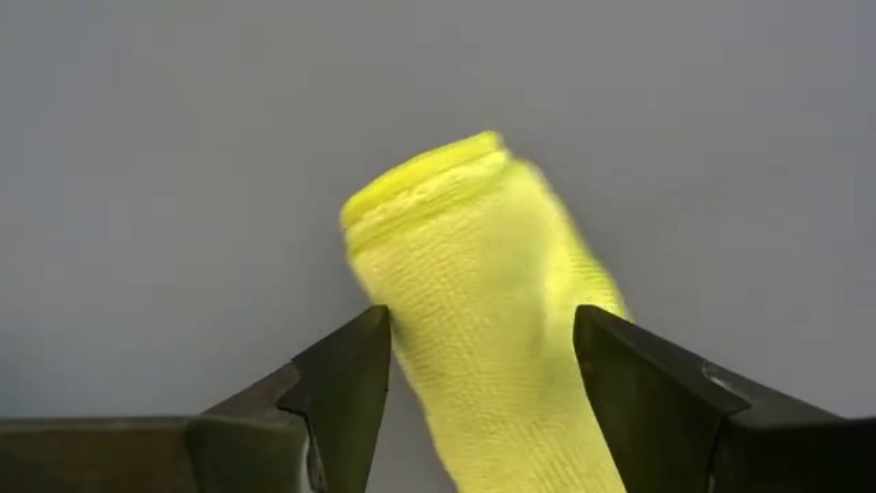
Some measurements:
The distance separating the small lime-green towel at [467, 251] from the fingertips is 2.0 cm.
